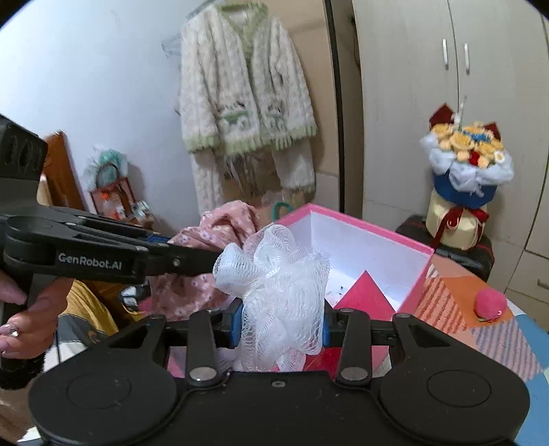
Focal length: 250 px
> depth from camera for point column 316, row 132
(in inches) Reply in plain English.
Point column 316, row 132 appears at a camera distance of 40 inches.
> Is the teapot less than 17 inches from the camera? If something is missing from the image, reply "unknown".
unknown
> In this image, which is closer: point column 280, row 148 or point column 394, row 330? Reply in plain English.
Out of point column 280, row 148 and point column 394, row 330, closest to the camera is point column 394, row 330.
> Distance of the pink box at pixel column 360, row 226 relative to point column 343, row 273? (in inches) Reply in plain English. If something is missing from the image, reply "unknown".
Going straight from point column 343, row 273 to the pink box at pixel column 360, row 226 covers 4 inches.
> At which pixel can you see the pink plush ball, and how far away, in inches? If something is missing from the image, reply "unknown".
column 489, row 303, 11 inches
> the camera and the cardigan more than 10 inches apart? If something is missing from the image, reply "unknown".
yes
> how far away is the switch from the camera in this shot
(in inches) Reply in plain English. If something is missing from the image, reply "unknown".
unknown
